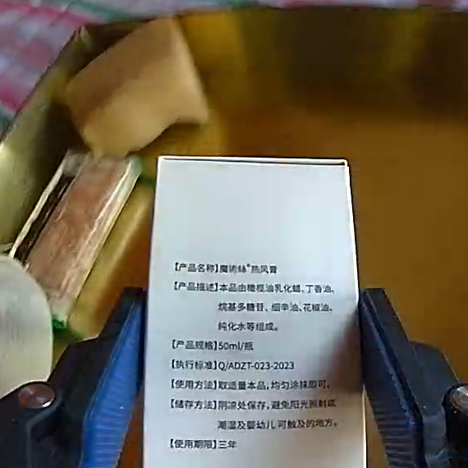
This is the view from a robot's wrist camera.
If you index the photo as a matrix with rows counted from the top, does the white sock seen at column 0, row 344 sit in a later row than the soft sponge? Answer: yes
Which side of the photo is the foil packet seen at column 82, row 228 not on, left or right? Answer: right
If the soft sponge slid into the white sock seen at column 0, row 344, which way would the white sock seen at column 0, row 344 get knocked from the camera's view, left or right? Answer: left
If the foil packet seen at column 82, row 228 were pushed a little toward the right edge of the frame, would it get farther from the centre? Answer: no
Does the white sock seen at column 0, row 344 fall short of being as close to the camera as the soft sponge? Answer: no
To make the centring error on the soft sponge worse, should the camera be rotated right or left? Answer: right
